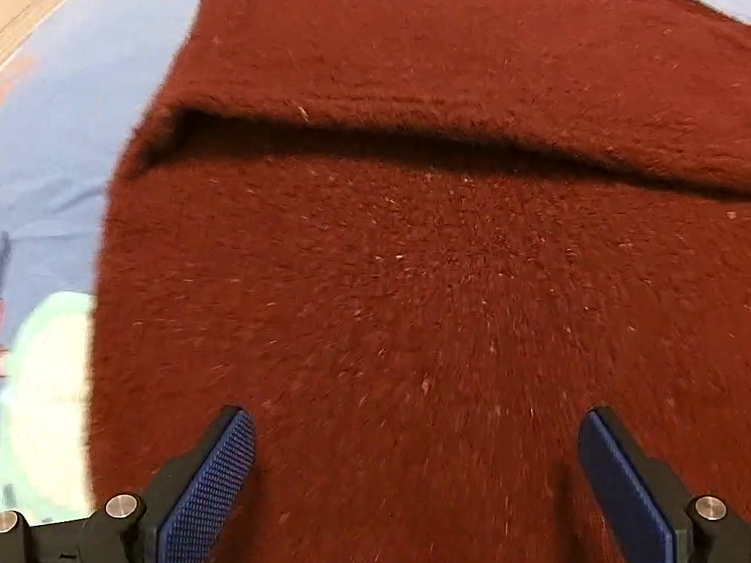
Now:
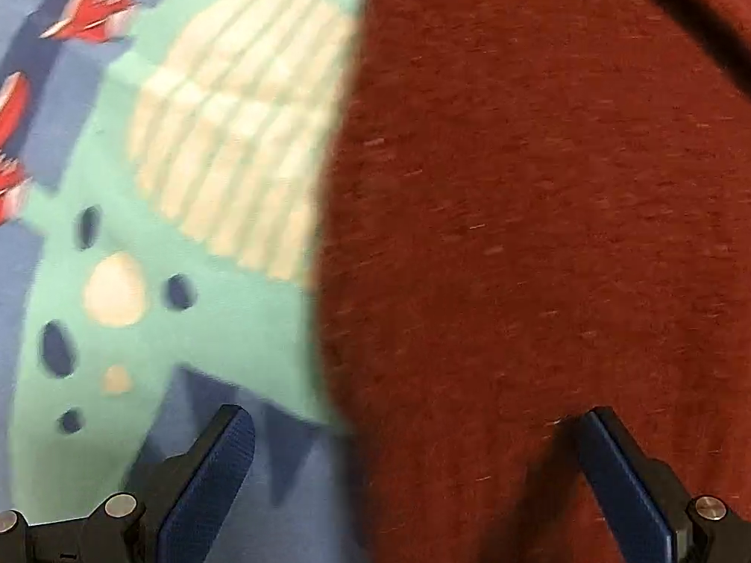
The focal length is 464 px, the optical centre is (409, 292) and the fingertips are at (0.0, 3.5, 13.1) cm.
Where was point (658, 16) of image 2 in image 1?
[354, 164]
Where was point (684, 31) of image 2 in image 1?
[387, 160]
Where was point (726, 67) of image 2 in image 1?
[457, 161]
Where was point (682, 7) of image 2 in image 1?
[368, 141]
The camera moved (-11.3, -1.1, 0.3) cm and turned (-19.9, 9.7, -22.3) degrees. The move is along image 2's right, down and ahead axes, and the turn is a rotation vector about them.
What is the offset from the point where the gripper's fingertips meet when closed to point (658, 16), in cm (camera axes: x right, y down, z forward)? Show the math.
In image 1: (354, 164)
Lens distortion: too large to triangulate
Depth by eye ≈ 13.6 cm
Right of the camera ≈ 9.6 cm
Down from the camera ≈ -10.6 cm
Offset = (right, down, depth) - fingertips = (9.6, -10.6, 13.6) - (0.0, 3.5, 13.1) = (9.6, -14.1, 0.5) cm
Between the fingers? no
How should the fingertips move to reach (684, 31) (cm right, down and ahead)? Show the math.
In image 1: (387, 160)
Lens distortion: too large to triangulate
Depth by eye ≈ 13.9 cm
Right of the camera ≈ 11.0 cm
Down from the camera ≈ -10.4 cm
Offset = (right, down, depth) - fingertips = (11.0, -10.4, 13.9) - (0.0, 3.5, 13.1) = (11.0, -13.9, 0.8) cm
Between the fingers? no
